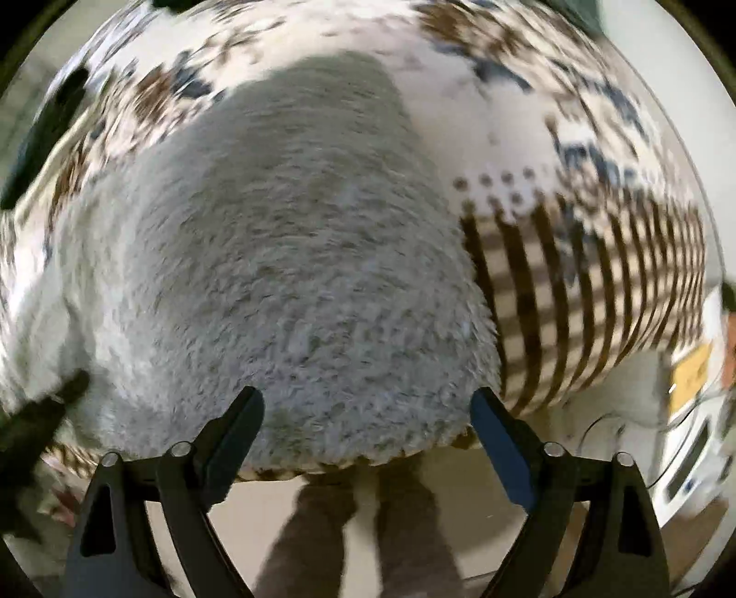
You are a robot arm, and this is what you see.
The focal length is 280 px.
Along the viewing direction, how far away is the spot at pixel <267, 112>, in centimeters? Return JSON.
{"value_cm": 15.7}
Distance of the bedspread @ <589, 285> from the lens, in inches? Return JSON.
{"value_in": 8.2}
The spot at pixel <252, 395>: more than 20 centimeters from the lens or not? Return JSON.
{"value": false}
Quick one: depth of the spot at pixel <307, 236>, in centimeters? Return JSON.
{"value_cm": 15.7}
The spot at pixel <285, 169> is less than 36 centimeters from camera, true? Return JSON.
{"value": true}
